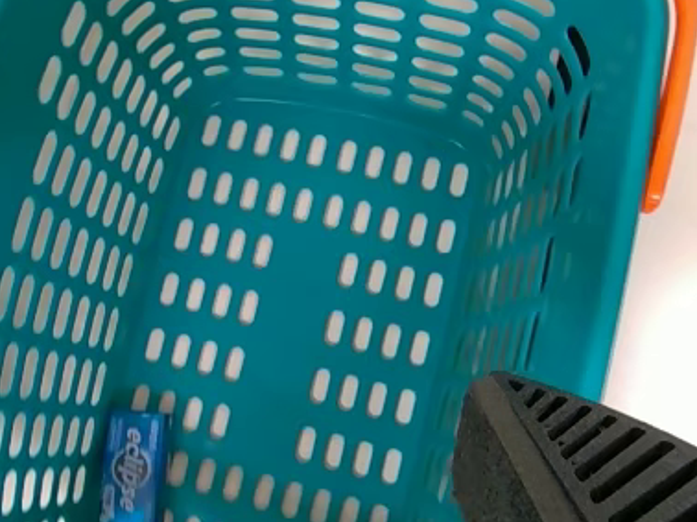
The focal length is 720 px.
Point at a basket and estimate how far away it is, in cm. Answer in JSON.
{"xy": [290, 166], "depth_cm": 47.2}
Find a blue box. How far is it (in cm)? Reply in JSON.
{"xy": [133, 447], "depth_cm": 44.1}
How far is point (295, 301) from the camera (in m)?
0.462
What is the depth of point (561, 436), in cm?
9.9
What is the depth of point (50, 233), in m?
0.360
